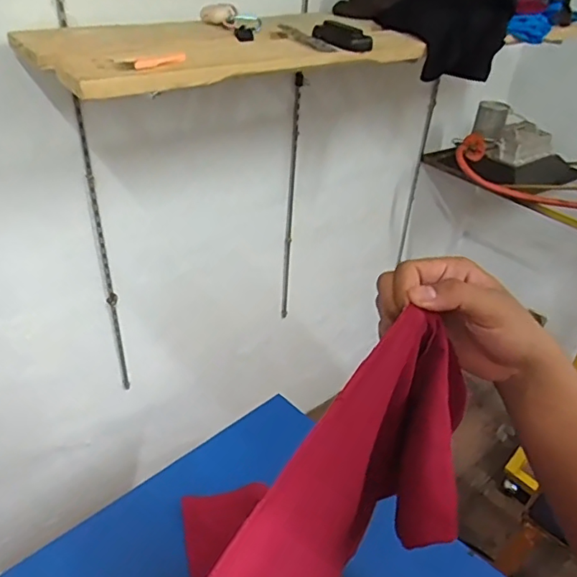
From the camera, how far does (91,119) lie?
0.945 metres

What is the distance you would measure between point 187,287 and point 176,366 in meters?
0.254

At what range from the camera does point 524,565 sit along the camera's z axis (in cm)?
155.0

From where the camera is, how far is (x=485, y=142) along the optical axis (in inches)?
55.50

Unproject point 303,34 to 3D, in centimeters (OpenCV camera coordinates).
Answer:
(2.4, -42.0, 87.6)

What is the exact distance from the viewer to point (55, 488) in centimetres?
136.0

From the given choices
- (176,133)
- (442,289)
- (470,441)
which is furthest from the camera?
(470,441)

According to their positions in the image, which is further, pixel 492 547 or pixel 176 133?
pixel 492 547

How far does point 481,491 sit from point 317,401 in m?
0.606

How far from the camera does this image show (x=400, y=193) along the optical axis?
1675 mm

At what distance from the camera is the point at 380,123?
1.368 meters

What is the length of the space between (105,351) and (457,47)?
0.967 meters

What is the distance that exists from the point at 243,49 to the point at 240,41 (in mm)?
26

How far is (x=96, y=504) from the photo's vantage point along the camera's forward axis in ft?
4.745

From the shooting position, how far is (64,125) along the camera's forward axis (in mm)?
931

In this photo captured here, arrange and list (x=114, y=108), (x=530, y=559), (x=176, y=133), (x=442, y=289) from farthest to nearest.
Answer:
(x=530, y=559), (x=176, y=133), (x=114, y=108), (x=442, y=289)

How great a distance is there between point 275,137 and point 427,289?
37.19 inches

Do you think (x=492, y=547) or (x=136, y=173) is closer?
(x=136, y=173)

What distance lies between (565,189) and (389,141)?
462mm

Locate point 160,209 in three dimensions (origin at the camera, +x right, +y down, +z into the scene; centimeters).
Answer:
(-29.7, -18.4, 122.9)

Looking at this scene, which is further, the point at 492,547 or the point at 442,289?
the point at 492,547

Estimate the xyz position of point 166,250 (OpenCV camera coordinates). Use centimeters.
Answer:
(-30.3, -9.3, 131.5)

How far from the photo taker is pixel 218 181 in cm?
126.8
